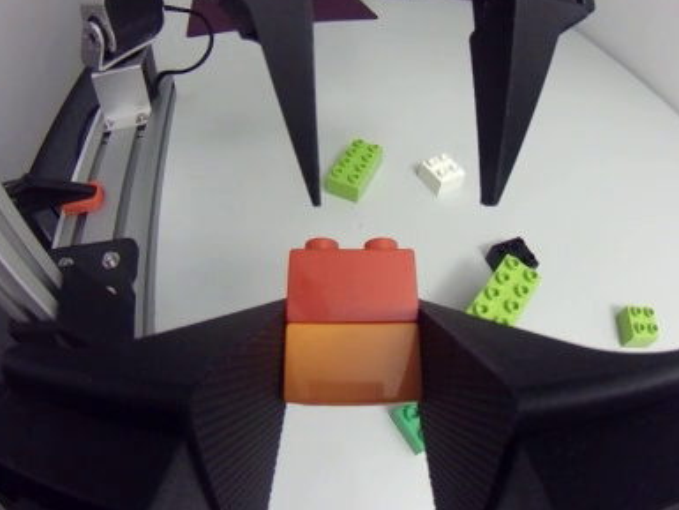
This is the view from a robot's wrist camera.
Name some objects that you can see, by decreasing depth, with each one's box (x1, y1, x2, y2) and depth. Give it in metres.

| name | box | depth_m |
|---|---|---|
| white toy brick | [418, 154, 466, 196] | 0.364 |
| lime green toy brick | [325, 139, 383, 203] | 0.362 |
| black toy brick | [485, 236, 538, 270] | 0.312 |
| lime green toy brick | [616, 305, 660, 348] | 0.259 |
| lime green toy brick | [467, 256, 540, 325] | 0.252 |
| lime green toy brick | [392, 402, 425, 454] | 0.213 |

